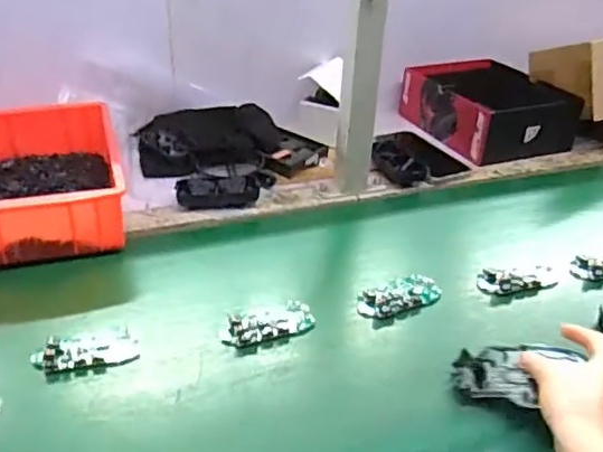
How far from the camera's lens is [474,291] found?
72.8 centimetres

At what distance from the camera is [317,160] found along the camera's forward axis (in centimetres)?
94.1

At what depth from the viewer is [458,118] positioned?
3.322 ft

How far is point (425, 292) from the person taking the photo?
71.2cm

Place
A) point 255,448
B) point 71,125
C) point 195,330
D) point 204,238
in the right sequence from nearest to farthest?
point 255,448 → point 195,330 → point 204,238 → point 71,125

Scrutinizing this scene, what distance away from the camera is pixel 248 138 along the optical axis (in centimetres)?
93.1

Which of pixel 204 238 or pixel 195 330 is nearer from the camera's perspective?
pixel 195 330

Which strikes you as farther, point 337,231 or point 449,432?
point 337,231

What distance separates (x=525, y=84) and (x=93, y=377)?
90.3cm

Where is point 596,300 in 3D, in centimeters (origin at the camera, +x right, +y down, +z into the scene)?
(32.9, 8.3, 70.8)

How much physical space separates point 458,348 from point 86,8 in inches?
28.36

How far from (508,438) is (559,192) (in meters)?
0.513

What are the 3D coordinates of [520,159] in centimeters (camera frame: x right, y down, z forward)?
(35.2, -10.7, 101.6)

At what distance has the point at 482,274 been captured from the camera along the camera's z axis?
746 mm

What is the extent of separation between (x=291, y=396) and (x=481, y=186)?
1.678ft

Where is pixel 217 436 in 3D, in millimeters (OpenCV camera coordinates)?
(-72, 181, 530)

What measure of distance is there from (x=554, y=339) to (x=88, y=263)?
20.37 inches

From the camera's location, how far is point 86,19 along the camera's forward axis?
930 mm

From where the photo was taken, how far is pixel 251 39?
3.283ft

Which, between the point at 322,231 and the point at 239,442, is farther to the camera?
the point at 322,231

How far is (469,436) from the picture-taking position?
0.545 m

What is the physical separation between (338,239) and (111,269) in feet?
0.948

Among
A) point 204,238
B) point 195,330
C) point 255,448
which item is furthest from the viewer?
point 204,238
